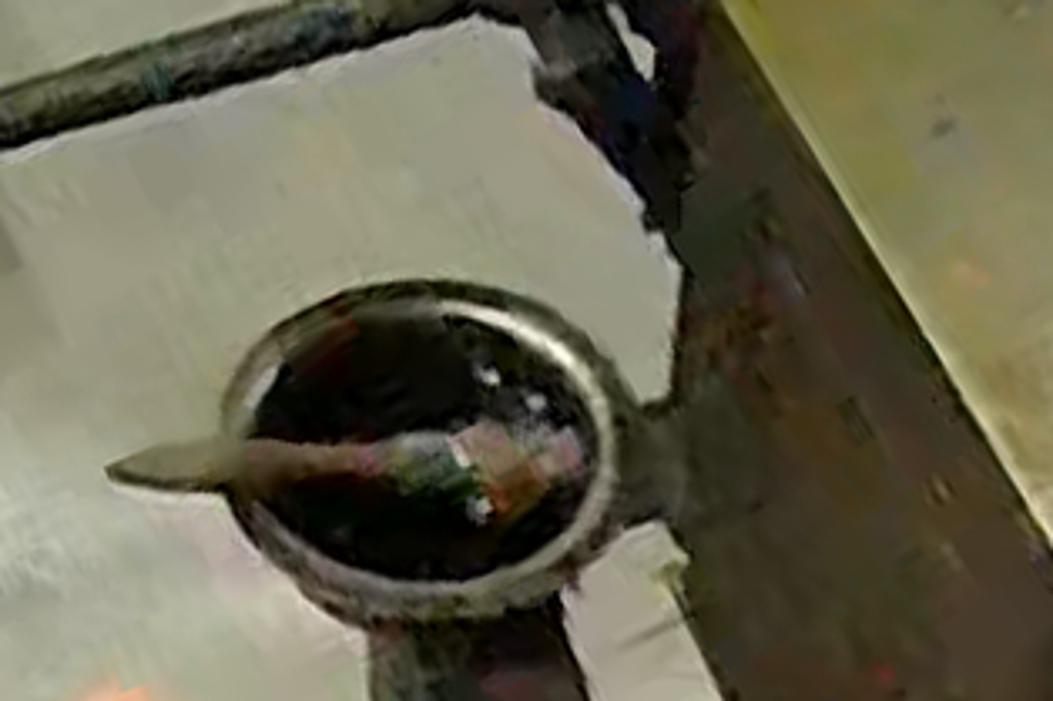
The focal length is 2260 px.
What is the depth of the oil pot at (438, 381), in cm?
72.8
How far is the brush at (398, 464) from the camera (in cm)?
71.4
